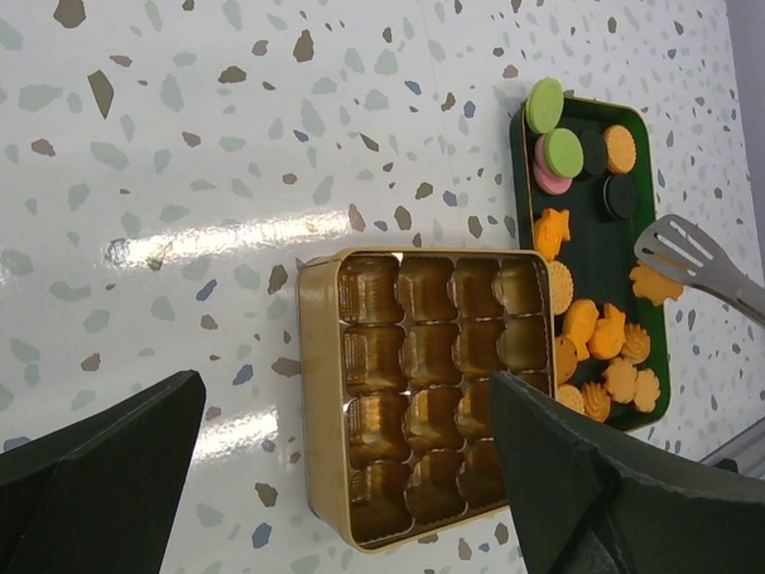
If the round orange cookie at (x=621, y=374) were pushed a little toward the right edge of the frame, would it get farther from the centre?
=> Yes.
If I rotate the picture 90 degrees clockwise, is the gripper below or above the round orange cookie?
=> Above.
